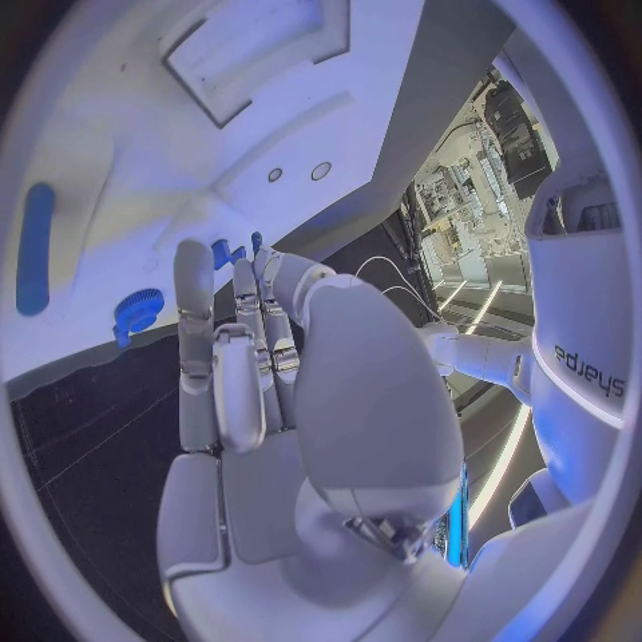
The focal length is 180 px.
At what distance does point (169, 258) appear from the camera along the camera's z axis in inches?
5.24

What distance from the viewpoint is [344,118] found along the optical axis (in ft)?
0.34

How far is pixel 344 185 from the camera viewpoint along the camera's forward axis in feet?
0.70

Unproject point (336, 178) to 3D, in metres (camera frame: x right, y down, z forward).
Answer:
(0.025, -0.131, 0.183)

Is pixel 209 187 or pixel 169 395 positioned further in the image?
pixel 169 395

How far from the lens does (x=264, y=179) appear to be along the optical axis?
12.5 centimetres

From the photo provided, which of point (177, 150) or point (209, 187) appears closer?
point (177, 150)

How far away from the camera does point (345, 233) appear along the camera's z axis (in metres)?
0.48

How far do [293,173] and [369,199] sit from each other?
0.24 metres

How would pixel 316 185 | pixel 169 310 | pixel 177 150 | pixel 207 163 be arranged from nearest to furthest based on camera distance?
1. pixel 177 150
2. pixel 207 163
3. pixel 316 185
4. pixel 169 310

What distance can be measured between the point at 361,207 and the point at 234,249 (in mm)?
272

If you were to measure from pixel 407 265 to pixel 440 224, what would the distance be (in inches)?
108.28

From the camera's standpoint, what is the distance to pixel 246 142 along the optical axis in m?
0.09

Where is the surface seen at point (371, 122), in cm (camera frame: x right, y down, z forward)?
(5.0, -14.1, 11.9)

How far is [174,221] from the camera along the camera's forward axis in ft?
0.34

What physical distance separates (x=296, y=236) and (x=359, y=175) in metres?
0.13

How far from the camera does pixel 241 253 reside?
0.645ft

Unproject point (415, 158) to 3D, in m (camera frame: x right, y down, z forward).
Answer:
(0.171, -0.221, 0.232)

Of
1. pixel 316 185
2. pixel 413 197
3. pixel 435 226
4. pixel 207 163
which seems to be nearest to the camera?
pixel 207 163

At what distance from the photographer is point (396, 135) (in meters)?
0.15

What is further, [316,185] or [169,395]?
[169,395]

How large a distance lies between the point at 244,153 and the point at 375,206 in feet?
1.23

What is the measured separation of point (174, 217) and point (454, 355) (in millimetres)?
556
